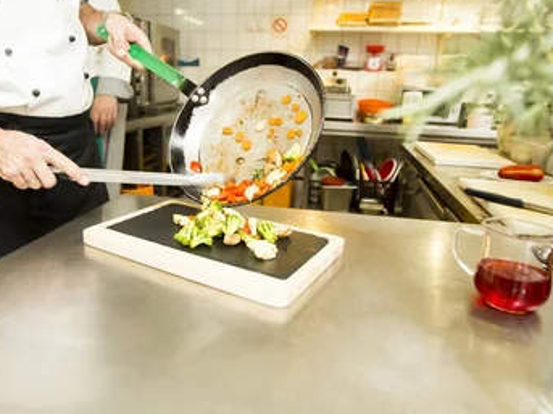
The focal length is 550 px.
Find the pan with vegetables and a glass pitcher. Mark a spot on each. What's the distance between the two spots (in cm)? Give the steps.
Pan with vegetables: pixel (244, 123), depth ≈ 99.3 cm
Glass pitcher: pixel (510, 263), depth ≈ 67.9 cm
Gap across the image ≈ 38.4 cm
Depth gap = 99.3 − 67.9 = 31.4 cm
Straight-line distance = √(gap across the image² + depth gap²) = √(38.4² + 31.4²) = 49.6 cm
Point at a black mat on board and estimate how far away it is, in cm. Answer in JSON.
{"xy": [220, 252], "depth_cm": 76.3}
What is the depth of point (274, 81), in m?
0.999
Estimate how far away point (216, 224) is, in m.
0.796
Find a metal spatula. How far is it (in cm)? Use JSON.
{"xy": [141, 178], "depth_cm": 79.3}
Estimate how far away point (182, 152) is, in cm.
98.7
